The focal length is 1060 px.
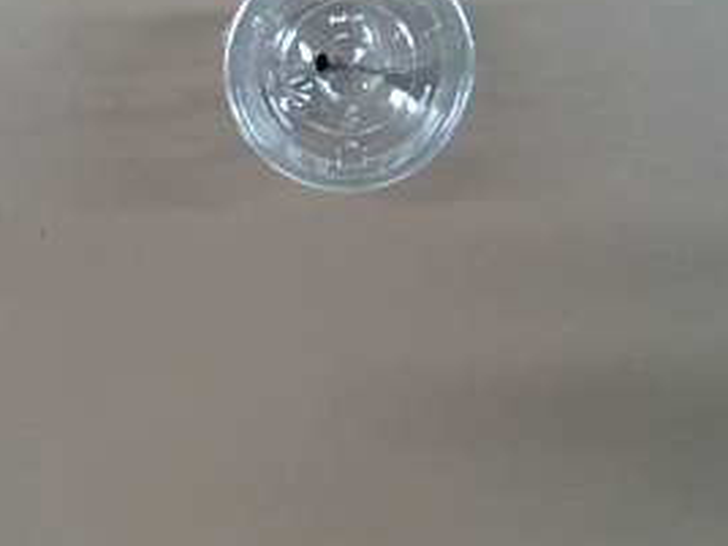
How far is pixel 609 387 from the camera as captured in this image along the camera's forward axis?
0.613m

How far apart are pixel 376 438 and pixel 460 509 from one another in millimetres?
65

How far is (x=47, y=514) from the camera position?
0.595 metres

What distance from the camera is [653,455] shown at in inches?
24.64

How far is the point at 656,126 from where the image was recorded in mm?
582

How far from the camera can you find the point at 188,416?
591 mm

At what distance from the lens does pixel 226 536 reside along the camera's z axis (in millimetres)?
610

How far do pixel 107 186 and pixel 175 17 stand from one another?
9.7 centimetres

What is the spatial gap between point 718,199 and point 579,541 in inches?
8.25

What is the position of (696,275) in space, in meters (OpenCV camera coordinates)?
(0.179, 0.001, 0.604)

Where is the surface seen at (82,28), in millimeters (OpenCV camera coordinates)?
(-148, -129, 535)

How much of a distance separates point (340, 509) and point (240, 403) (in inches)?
3.39

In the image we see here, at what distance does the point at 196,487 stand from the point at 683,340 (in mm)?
284

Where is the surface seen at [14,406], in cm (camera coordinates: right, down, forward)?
(-19.7, 7.6, 57.8)

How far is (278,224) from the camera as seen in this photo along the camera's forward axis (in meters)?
0.571

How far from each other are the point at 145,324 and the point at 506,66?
0.239 metres

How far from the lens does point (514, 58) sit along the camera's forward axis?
1.853ft

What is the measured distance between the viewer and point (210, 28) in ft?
1.780
